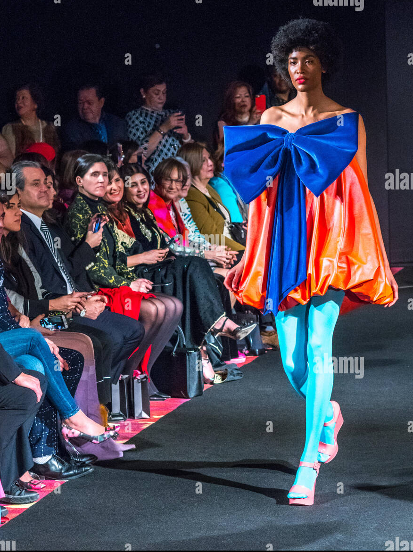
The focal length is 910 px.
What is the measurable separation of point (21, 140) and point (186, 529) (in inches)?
125

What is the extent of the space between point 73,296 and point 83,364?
303 mm

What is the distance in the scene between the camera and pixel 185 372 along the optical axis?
14.9ft

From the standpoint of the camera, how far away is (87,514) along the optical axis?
287 centimetres

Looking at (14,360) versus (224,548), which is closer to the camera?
(224,548)

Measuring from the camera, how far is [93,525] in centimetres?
276

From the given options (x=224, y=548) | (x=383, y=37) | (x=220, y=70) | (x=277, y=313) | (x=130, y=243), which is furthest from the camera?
(x=383, y=37)

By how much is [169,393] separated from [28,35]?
3.03 m

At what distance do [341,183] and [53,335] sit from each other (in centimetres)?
141

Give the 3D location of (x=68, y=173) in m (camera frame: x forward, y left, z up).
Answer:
(4.38, 0.67, 0.50)

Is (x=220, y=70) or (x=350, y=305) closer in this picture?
(x=350, y=305)

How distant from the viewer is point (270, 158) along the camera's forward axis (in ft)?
9.94

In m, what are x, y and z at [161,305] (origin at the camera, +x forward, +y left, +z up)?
(4.45, 0.22, -0.15)

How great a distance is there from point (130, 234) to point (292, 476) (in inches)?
74.7

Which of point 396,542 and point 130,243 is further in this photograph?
point 130,243

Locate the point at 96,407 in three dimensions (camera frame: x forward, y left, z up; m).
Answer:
(3.73, 0.45, -0.54)

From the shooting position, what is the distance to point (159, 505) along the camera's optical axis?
2939 millimetres

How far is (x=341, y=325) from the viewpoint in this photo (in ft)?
21.7

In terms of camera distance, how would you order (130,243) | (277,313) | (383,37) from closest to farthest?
(277,313), (130,243), (383,37)

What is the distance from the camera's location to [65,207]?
4.58 meters

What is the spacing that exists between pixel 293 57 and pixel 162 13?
5012 mm

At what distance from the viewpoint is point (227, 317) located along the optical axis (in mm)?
5231

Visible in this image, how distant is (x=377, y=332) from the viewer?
6.22 meters
